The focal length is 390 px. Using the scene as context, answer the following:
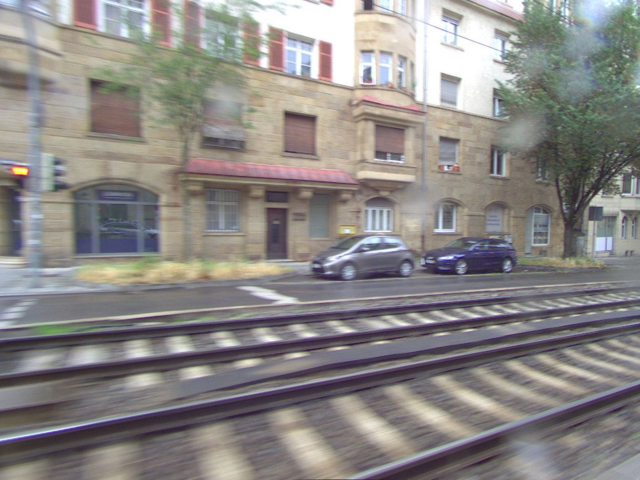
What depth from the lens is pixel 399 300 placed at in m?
8.87

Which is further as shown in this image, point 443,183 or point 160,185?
point 443,183

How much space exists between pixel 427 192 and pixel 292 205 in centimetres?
771

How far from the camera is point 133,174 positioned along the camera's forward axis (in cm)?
1429

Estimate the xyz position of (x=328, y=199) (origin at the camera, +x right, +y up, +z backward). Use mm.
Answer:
(387, 1814, -18150)

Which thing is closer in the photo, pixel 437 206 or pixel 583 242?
pixel 437 206

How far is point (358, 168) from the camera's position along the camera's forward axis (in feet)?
59.5

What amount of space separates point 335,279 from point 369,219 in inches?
294

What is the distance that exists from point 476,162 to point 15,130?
20602 mm

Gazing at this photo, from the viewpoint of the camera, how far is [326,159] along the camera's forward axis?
17752mm

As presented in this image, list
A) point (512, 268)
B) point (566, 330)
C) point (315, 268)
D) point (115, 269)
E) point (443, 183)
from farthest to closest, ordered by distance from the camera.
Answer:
point (443, 183) → point (512, 268) → point (315, 268) → point (115, 269) → point (566, 330)

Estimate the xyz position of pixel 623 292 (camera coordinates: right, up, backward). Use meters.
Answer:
(9.34, -1.54, -11.59)

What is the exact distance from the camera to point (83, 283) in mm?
10253

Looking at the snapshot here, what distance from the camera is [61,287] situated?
9809mm

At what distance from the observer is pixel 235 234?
1612 cm

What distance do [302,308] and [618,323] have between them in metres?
5.75

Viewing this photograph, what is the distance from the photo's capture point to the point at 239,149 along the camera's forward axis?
16.0m

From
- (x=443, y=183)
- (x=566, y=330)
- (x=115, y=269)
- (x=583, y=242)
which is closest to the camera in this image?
(x=566, y=330)

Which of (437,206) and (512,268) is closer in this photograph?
(512,268)

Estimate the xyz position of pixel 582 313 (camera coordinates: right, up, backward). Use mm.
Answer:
(5335, -1432, -7705)

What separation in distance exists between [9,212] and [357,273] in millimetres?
12061

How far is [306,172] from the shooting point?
16.9 m

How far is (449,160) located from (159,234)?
15.2m
